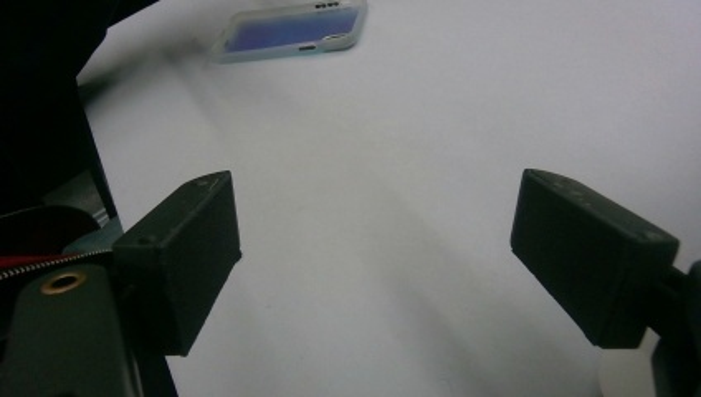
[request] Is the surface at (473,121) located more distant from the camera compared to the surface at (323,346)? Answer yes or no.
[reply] Yes.
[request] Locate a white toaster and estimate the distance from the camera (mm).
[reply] Not in the image.
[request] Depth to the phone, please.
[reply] Approx. 348mm.
